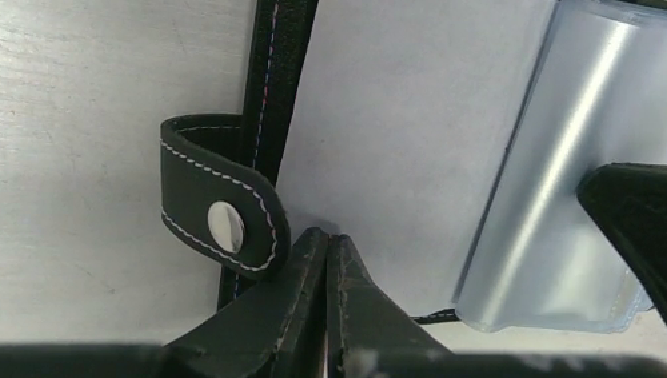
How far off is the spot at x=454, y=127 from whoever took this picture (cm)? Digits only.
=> 14.4
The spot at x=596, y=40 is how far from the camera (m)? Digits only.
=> 0.139
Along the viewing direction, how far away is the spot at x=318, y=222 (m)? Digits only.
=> 0.145
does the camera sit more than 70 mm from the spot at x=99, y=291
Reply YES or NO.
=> YES
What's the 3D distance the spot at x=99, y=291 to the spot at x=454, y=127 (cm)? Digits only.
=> 9.6
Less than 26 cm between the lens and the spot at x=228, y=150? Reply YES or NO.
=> YES
